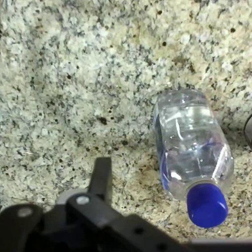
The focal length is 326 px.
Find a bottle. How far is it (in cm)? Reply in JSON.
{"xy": [194, 150], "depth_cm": 26.6}
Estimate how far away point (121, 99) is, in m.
0.392
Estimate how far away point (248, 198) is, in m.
0.475
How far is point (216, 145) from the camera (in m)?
0.265
